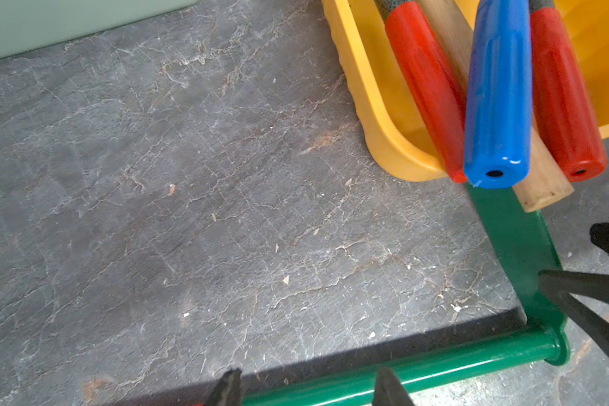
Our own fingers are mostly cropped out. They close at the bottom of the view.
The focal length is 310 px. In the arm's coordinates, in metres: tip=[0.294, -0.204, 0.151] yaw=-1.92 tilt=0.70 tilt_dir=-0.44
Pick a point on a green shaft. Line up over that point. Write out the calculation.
Green shaft: at (433, 369)
Going straight down, the gripper lands at: (289, 337)
Error right in the image ~ 0.097 m
Error up in the image ~ -0.019 m
Image right, in the arm's axes = (cos(yaw), sin(yaw)) = (cos(-1.92), sin(-1.92)) = (-0.342, -0.940)
Image up, in the arm's axes = (-sin(yaw), cos(yaw)) = (0.940, -0.342)
Move = error right * image right + error up * image up = 0.097 * (-0.342, -0.940) + (-0.019) * (0.940, -0.342) = (-0.051, -0.085) m
Goal = tip + move = (0.294, -0.204) + (-0.051, -0.085) = (0.243, -0.289) m
Length of the move = sqrt((-0.051)**2 + (-0.085)**2) = 0.099 m
Lined up already (within 0.02 m)? 0.099 >= 0.02, so no
